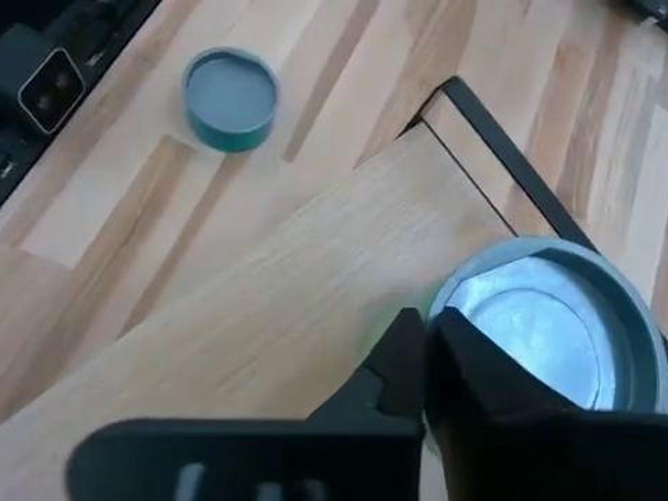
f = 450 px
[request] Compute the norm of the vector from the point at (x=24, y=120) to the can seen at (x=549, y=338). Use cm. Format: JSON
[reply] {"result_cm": 31}
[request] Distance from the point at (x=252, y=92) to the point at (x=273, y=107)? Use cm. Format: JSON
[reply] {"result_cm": 2}
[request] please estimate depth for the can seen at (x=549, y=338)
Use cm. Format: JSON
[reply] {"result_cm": 11}
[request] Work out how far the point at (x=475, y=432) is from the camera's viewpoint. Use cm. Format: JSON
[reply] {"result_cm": 6}
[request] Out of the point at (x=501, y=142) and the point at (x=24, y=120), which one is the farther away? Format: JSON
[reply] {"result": "point at (x=24, y=120)"}
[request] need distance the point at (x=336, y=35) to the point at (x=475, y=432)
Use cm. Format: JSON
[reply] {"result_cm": 39}
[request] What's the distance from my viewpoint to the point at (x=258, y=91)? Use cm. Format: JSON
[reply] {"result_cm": 33}
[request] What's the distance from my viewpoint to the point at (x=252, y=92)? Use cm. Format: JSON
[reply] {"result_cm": 33}
